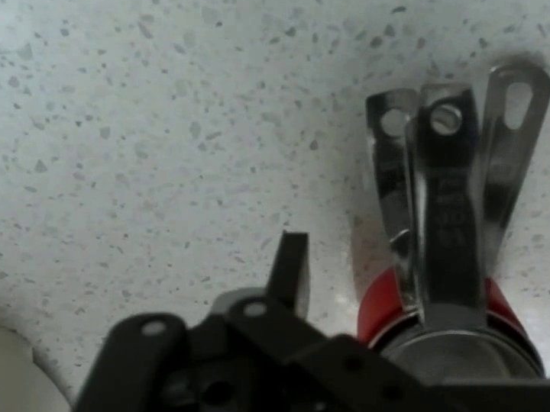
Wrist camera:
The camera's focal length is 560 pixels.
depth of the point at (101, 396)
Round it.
0.09 meters
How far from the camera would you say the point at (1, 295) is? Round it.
0.24 meters
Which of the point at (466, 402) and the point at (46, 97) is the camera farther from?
the point at (46, 97)
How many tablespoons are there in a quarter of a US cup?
A quarter of a US cup is 4 tablespoons.
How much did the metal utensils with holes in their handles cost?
Can't tell from the photo.
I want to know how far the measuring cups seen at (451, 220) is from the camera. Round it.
0.15 meters
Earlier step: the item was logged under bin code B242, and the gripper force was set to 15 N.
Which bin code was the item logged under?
B242
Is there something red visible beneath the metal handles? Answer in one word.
Yes
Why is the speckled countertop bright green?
The speckled countertop isn't green; it is a pale whitish-grey.
